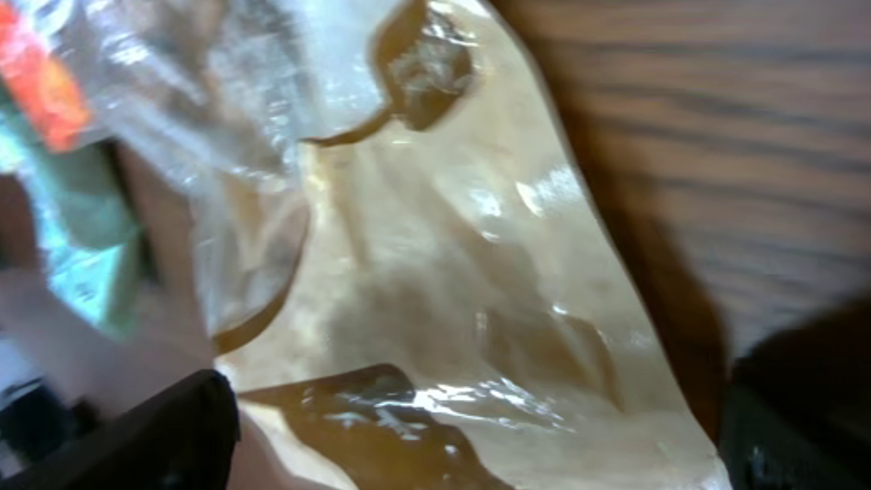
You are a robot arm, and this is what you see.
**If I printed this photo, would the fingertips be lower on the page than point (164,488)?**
No.

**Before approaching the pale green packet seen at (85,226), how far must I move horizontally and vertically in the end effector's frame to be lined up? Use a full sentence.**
The gripper should go 18.0 cm to the left and 4.6 cm down.

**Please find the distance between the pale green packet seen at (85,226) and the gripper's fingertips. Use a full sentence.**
The gap from the gripper tips to the pale green packet seen at (85,226) is around 23.8 cm.

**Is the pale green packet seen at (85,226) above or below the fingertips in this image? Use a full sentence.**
In the image, the pale green packet seen at (85,226) is above the fingertips.

